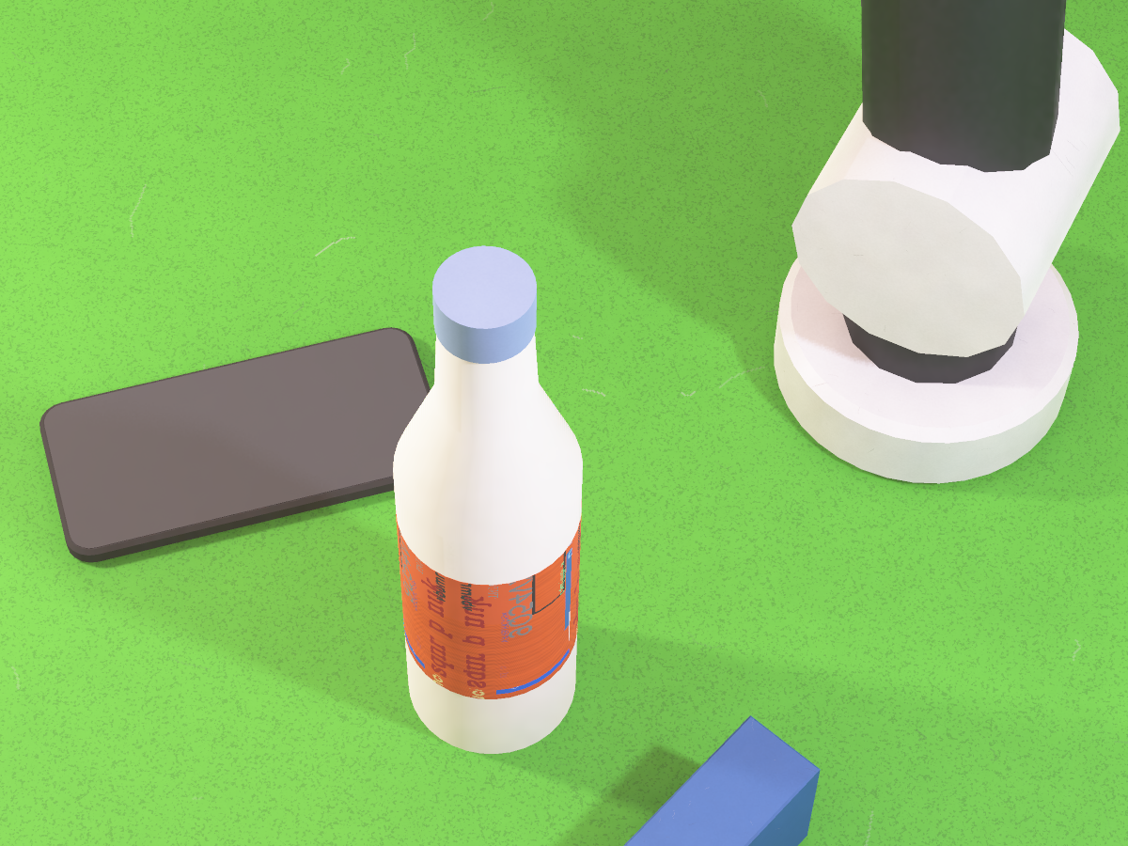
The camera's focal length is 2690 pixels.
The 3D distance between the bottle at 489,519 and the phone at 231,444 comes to 21.1 cm.
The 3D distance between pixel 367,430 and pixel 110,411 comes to 9.8 cm.
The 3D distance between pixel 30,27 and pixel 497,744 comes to 39.8 cm.
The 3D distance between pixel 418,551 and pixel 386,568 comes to 13.8 cm.
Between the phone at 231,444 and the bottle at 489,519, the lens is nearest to the bottle.
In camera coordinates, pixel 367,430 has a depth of 101.4 cm.
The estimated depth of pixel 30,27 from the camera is 113.9 cm.
